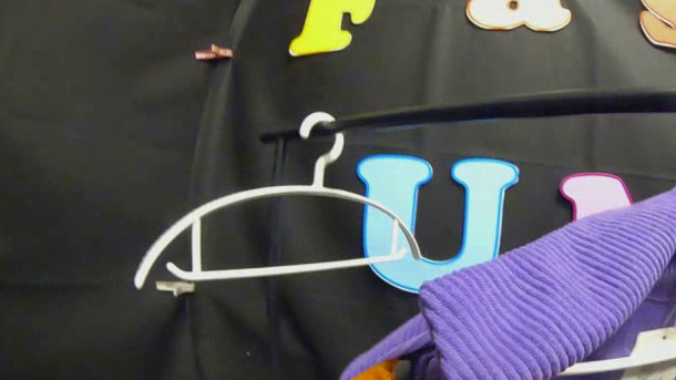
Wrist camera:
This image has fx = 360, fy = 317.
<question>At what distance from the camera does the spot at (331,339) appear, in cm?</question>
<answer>About 75.0 cm</answer>
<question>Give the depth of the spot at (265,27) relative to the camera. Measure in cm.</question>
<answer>About 95.1 cm</answer>
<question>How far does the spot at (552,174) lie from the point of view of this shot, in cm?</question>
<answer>About 55.7 cm</answer>
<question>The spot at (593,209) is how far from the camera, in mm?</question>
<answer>About 507 mm</answer>
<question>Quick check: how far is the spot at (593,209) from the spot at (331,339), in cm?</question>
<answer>About 63.6 cm</answer>
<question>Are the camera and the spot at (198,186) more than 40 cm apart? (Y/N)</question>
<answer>Y</answer>
